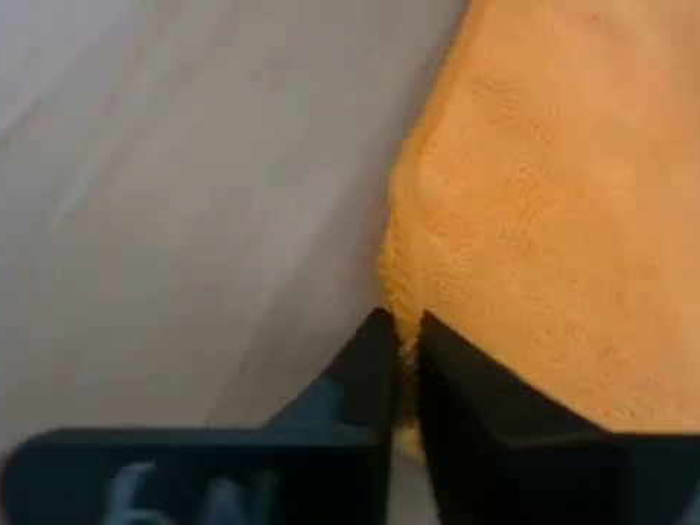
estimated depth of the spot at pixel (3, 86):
93 mm.
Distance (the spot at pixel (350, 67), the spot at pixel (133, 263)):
65 mm.
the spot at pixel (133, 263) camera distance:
94 mm.
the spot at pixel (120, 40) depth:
99 mm.
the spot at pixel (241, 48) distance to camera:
105 mm.
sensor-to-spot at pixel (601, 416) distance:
112 mm.
